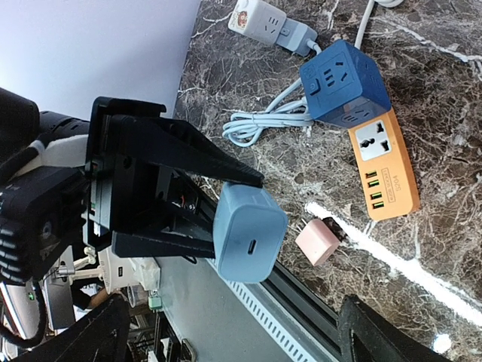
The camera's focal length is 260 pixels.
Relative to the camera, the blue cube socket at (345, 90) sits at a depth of 19 cm.
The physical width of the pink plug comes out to 4 cm.
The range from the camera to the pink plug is 29 cm.
